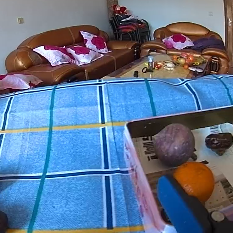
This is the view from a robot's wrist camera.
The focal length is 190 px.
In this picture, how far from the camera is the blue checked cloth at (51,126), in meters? 0.274 m
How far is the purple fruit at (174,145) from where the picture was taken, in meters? 0.204 m
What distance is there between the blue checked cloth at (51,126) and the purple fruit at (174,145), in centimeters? 17.6 cm
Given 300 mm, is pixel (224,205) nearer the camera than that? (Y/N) Y
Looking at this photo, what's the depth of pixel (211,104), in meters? 0.304 m
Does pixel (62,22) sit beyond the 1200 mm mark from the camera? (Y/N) Y
